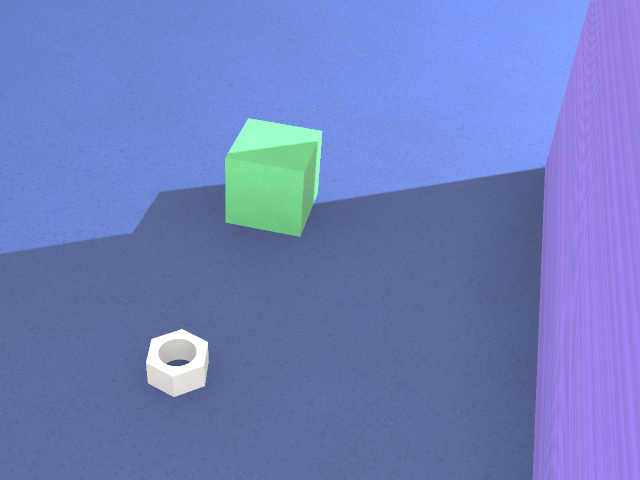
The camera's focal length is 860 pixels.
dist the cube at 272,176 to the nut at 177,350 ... 3.3 inches
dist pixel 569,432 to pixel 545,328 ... 3.3 inches
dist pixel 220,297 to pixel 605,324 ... 6.4 inches
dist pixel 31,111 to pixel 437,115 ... 8.0 inches
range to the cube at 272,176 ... 13.5 inches
